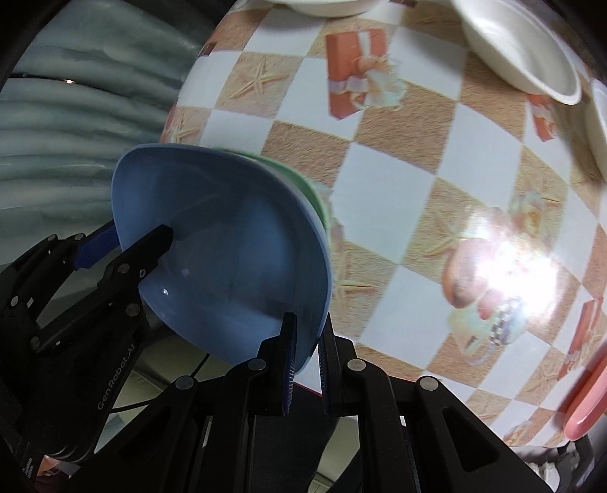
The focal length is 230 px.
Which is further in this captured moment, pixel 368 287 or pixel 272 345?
pixel 368 287

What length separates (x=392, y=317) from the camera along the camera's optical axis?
216 mm

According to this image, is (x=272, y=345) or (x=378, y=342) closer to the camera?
(x=272, y=345)

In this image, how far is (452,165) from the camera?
0.576 feet

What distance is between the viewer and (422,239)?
0.20 m

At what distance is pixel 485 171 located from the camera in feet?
0.54

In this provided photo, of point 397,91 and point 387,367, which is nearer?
point 397,91

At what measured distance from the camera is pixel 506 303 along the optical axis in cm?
17.4

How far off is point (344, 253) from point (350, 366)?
14.8 centimetres

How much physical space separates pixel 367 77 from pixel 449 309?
0.811 feet

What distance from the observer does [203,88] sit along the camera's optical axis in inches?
9.34

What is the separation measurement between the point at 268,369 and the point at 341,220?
163 mm

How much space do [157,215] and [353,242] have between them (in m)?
0.16

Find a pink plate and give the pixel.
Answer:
[587, 398]

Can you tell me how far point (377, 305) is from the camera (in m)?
0.22

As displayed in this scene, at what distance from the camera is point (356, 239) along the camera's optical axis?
0.21 m

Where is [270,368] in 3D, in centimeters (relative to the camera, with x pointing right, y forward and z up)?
(-1.3, 8.0, -4.0)

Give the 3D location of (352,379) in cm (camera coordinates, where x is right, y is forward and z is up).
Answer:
(1.7, 7.5, -4.3)
